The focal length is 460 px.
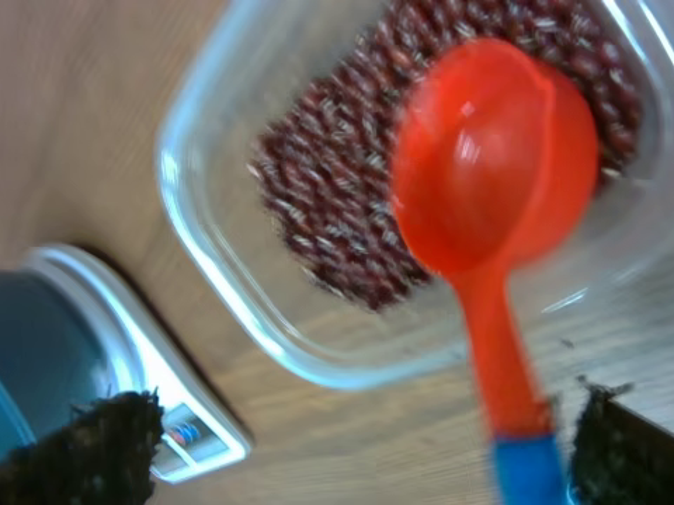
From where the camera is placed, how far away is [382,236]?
176mm

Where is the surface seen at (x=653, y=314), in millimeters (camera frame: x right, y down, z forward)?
(121, 24, 165)

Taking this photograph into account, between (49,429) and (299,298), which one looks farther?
(49,429)

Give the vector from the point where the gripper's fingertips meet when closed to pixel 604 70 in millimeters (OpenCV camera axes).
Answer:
(66, -85, 24)

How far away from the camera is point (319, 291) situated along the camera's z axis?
25.4 cm

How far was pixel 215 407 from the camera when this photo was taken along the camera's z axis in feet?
1.123

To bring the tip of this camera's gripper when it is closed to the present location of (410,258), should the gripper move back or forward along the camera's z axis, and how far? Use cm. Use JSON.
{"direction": "forward", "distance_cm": 7.9}

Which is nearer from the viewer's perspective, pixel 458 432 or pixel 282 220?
pixel 282 220

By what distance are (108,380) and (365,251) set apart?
9.60 inches

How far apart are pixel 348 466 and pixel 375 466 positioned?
0.076 feet

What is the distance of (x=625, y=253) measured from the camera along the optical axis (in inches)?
6.38

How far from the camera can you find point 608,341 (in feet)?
0.584

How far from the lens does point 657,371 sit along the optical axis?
0.563 ft

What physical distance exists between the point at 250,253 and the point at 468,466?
17.2 cm

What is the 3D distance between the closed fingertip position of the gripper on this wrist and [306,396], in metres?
0.212

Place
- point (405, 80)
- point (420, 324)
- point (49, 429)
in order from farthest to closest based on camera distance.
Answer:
point (49, 429)
point (420, 324)
point (405, 80)

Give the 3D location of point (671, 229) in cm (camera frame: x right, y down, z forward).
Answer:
(11.8, -0.8, 15.1)

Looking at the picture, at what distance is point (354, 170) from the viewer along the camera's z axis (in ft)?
0.571

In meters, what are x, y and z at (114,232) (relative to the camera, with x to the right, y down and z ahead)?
(-0.160, -0.015, 0.341)

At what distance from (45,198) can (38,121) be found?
0.066m

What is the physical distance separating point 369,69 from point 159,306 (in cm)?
26.0

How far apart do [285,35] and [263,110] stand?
3.7 cm

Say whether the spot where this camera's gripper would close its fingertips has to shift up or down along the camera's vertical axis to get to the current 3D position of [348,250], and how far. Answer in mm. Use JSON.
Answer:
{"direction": "up", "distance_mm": 35}

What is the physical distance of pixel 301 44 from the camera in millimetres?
201

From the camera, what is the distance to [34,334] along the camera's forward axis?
296 millimetres

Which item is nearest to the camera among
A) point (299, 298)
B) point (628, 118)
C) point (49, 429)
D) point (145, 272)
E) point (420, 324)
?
point (628, 118)
